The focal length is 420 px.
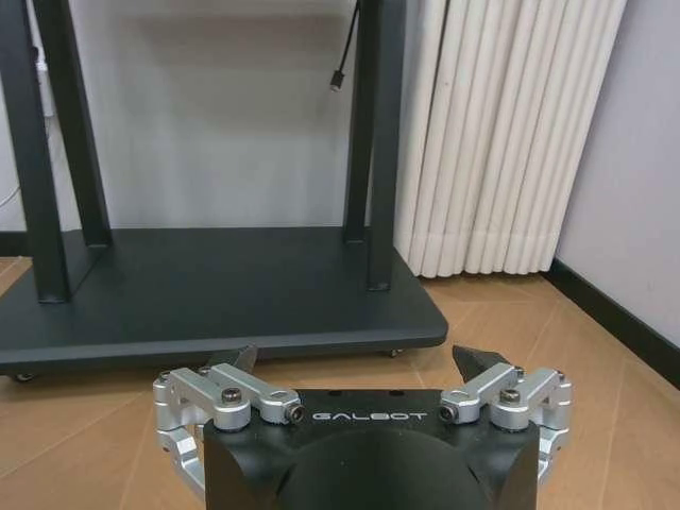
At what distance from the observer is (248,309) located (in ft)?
2.181

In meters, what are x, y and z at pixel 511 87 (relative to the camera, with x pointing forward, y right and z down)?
(0.781, 0.339, -0.323)

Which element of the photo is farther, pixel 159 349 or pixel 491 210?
pixel 491 210

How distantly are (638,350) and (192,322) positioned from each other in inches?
31.09

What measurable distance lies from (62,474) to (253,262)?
0.431 m

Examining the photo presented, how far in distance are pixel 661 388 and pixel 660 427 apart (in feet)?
0.341

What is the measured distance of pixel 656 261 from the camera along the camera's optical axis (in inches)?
28.82

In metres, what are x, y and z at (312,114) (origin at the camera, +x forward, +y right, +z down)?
(0.899, -0.043, -0.311)

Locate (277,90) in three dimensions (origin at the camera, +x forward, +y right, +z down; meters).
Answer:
(0.869, -0.115, -0.350)

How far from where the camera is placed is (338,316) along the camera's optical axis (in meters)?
0.664

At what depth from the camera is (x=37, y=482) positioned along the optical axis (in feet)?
1.570

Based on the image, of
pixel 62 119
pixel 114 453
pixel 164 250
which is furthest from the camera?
pixel 164 250

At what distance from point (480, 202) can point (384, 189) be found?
0.976ft

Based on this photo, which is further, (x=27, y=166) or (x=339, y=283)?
(x=339, y=283)

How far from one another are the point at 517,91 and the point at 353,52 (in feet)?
1.094

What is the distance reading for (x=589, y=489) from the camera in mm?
512

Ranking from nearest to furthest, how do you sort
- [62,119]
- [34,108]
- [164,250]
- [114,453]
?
[114,453]
[34,108]
[62,119]
[164,250]

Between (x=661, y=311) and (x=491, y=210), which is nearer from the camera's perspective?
(x=661, y=311)

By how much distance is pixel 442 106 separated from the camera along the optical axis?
30.66 inches

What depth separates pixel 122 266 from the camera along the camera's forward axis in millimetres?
759

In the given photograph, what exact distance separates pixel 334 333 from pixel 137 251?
0.446 meters

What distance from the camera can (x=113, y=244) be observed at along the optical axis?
0.830m

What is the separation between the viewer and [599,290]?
85.7 centimetres
